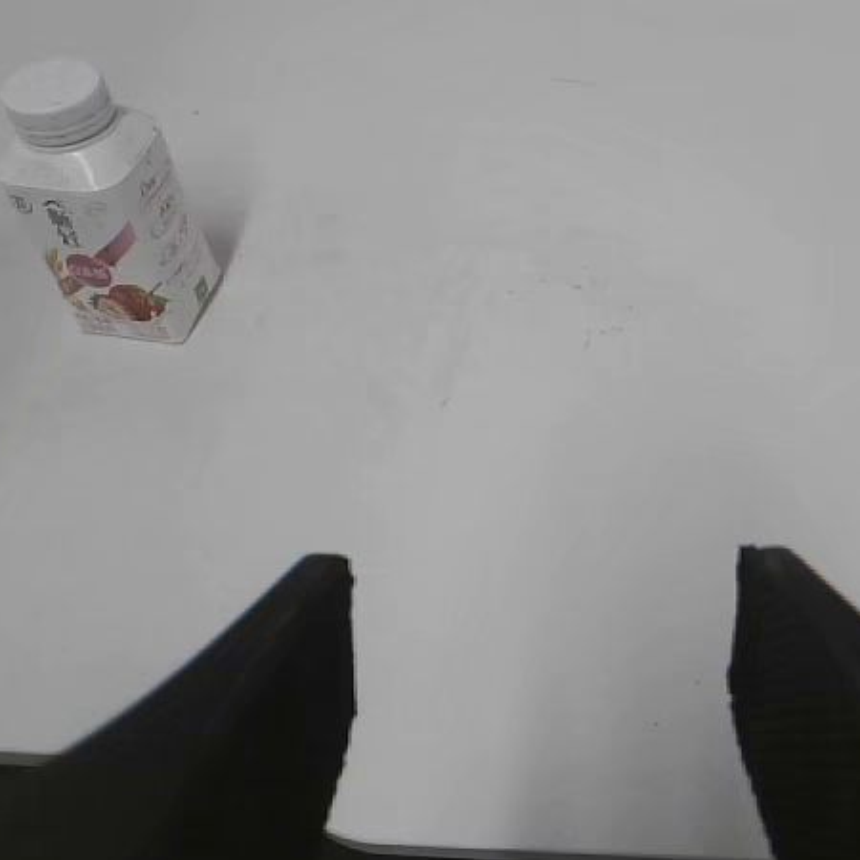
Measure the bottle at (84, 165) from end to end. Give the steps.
Real size ≈ 12.9 cm
Edge pixels: (37, 63), (166, 340)
Apparent size = √((166 − 37)² + (340 − 63)²) = 306 px
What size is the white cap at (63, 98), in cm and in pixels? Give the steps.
Real size ≈ 3.8 cm
Edge pixels: (13, 121), (104, 81)
Apparent size = √((104 − 13)² + (121 − 81)²) = 99 px
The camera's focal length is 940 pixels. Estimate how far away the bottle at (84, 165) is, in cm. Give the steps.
Depth = focal length × real size ÷ apparent size = 940 × 12.9 ÷ 306 = 39.6 cm
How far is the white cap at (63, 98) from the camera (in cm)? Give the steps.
Depth = focal length × real size ÷ apparent size = 940 × 3.8 ÷ 99 = 36.1 cm
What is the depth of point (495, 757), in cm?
34.0
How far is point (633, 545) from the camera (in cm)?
39.0
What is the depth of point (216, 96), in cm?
58.1
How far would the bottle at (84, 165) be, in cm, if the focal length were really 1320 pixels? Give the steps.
Depth = focal length × real size ÷ apparent size = 1320 × 12.9 ÷ 306 = 55.6 cm
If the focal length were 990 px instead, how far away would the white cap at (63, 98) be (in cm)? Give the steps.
Depth = focal length × real size ÷ apparent size = 990 × 3.8 ÷ 99 = 38.0 cm
